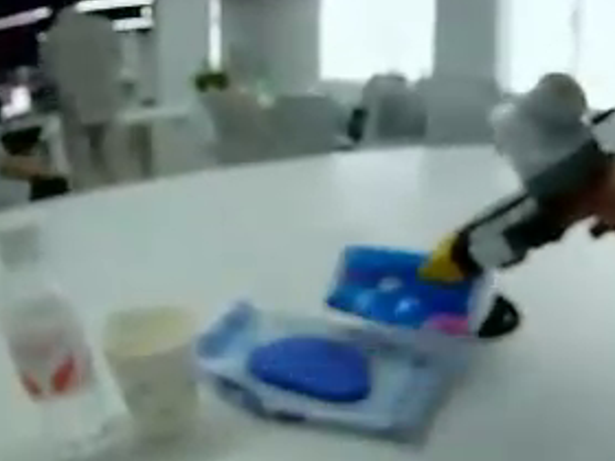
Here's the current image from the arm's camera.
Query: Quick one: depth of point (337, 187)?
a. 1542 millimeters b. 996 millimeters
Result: b. 996 millimeters
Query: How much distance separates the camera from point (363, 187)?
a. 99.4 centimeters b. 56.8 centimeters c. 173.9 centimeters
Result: a. 99.4 centimeters
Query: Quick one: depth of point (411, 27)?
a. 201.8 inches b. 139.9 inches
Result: b. 139.9 inches
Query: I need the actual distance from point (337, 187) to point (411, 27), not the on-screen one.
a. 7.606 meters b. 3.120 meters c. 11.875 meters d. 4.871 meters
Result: b. 3.120 meters
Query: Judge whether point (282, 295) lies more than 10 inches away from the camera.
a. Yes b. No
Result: a. Yes
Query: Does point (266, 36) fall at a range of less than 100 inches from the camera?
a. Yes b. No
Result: b. No
